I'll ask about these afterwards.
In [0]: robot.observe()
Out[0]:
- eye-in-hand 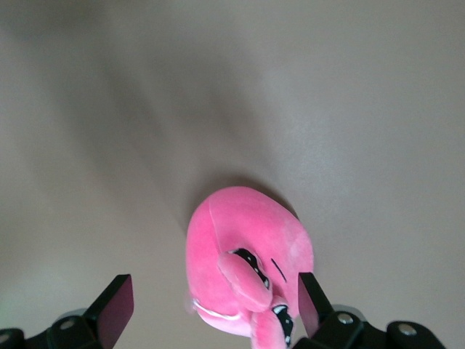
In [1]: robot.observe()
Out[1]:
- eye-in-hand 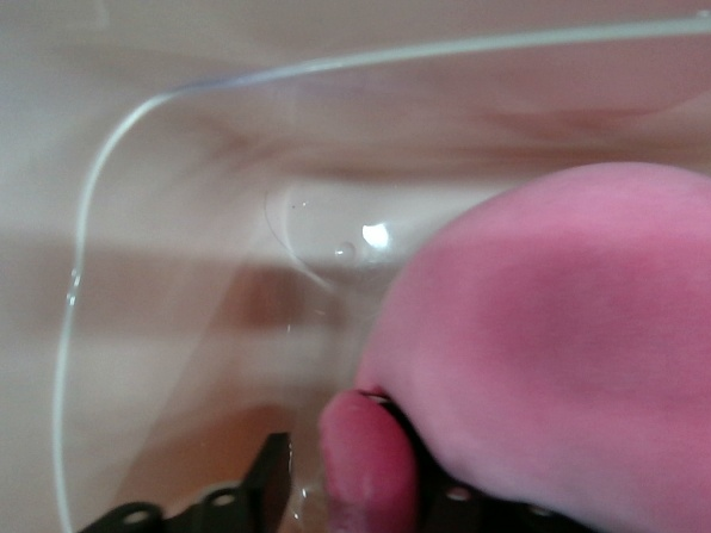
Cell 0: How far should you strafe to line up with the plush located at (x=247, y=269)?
2.3 centimetres right.
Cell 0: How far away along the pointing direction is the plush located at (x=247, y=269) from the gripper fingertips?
Approximately 8.3 centimetres.
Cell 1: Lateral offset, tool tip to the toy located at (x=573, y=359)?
6.1 centimetres right.
